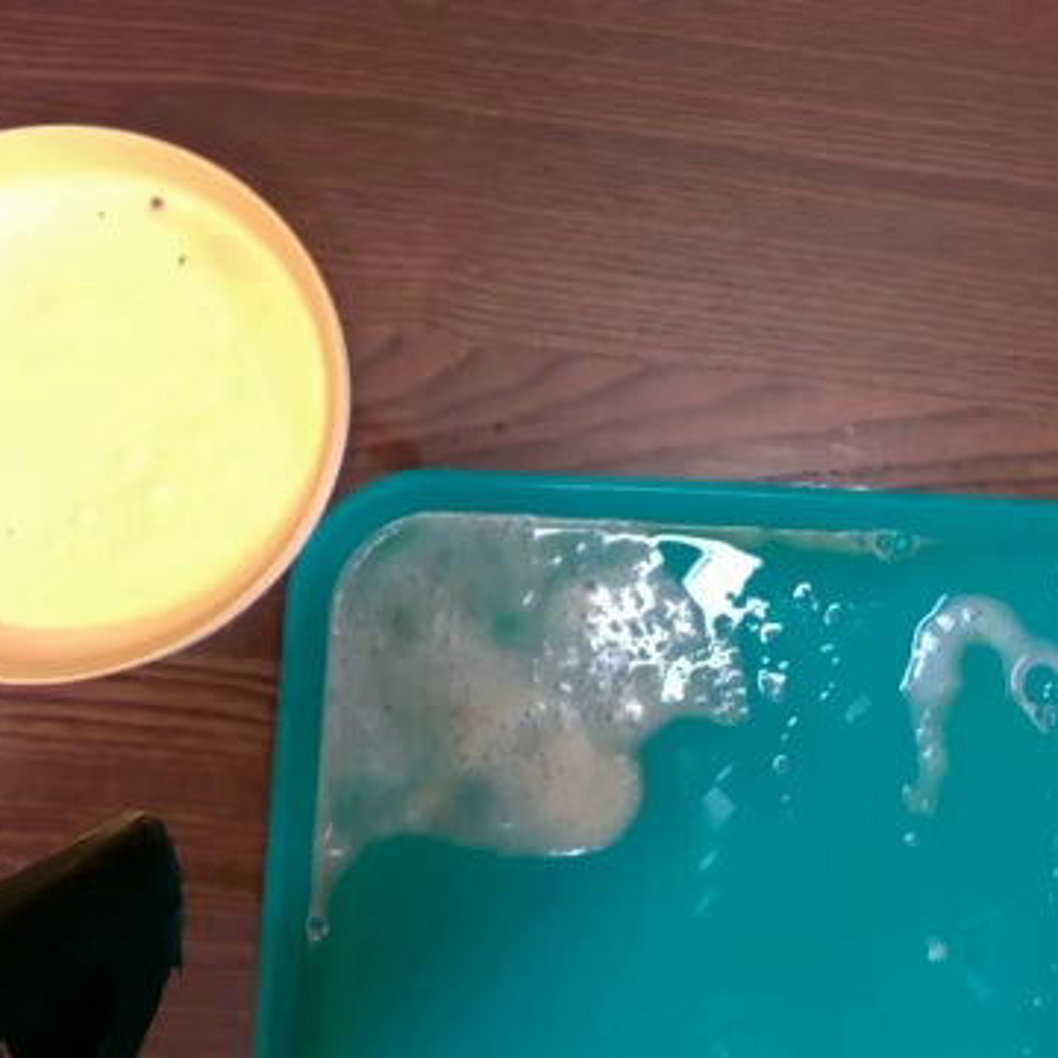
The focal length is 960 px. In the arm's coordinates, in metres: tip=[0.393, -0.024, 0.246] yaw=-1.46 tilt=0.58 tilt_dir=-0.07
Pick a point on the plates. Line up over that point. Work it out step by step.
Plates: at (45, 398)
Where the gripper would land: (557, 705)
Offset right in the picture ≈ -0.180 m
Offset up in the picture ≈ 0.104 m
Picture right, in the arm's axes = (cos(yaw), sin(yaw)) = (cos(-1.46), sin(-1.46)) = (0.111, -0.994)
Picture up, in the arm's axes = (-sin(yaw), cos(yaw)) = (0.994, 0.111)
Move = offset right · picture right + offset up · picture up = -0.180 · (0.111, -0.994) + 0.104 · (0.994, 0.111) = (0.083, 0.190) m
Goal = tip + move = (0.393, -0.024) + (0.083, 0.190) = (0.476, 0.166) m
Length of the move = √(0.083² + 0.190²) = 0.207 m
Already lined up (within 0.02 m)? 0.207 ≥ 0.02, so no
